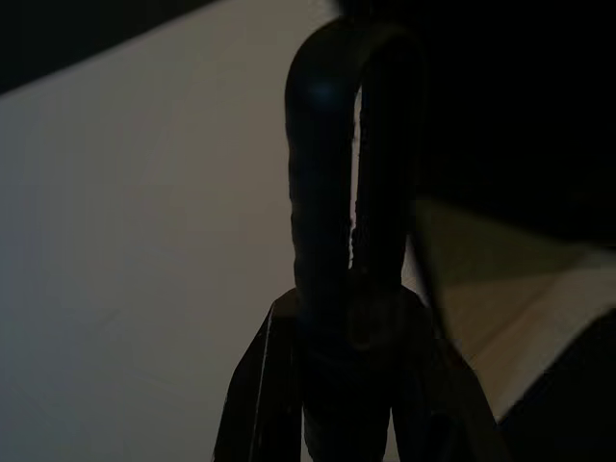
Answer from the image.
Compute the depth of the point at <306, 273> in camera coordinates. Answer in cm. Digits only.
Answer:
6.5
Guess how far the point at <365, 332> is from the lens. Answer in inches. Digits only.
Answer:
2.8
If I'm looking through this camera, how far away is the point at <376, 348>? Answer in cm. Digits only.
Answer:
7.1
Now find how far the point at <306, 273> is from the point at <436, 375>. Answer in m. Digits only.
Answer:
0.029
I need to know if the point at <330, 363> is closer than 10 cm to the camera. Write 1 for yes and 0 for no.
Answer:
1
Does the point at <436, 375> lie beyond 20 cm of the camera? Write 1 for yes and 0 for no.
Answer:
0
